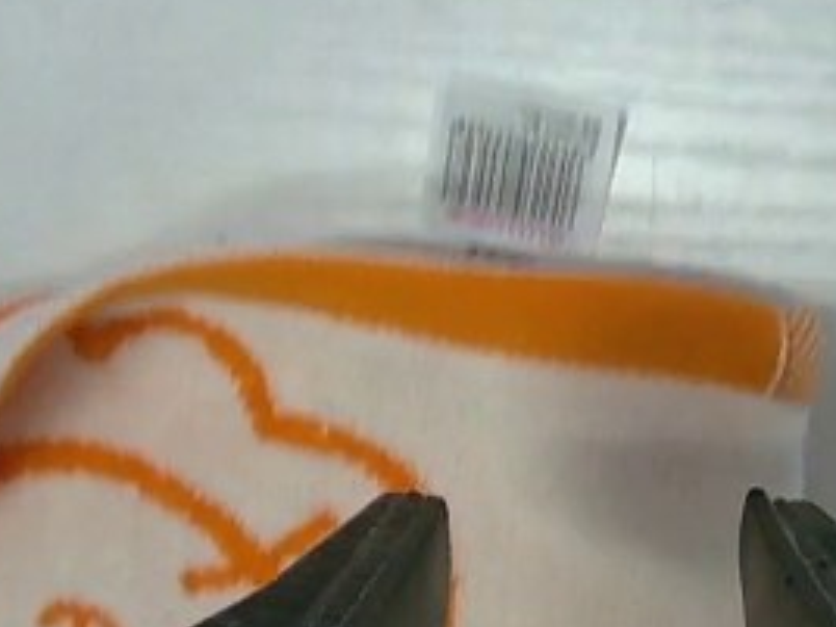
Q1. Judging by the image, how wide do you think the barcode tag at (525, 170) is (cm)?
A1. About 2.9 centimeters across.

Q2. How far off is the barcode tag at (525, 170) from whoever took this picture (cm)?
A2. I'd estimate 18.9 centimeters.

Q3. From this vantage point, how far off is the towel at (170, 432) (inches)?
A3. Around 8.5 inches.

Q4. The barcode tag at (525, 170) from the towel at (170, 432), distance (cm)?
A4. Close to 8.2 centimeters.

